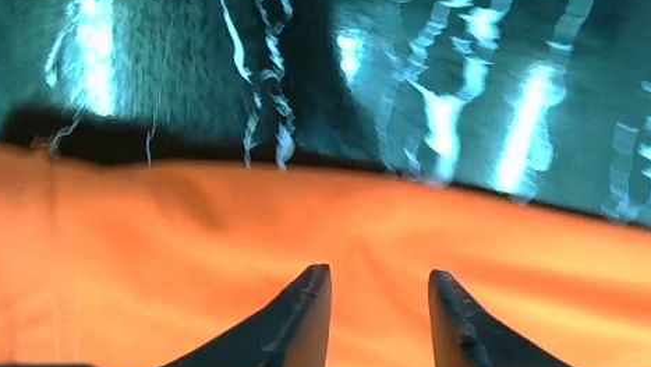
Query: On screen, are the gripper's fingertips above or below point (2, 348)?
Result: above
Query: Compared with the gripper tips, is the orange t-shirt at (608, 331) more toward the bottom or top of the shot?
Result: bottom
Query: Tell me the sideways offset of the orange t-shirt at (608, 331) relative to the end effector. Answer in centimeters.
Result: right by 9.2 centimeters
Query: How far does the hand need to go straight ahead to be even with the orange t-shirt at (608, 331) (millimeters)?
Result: around 24 millimeters
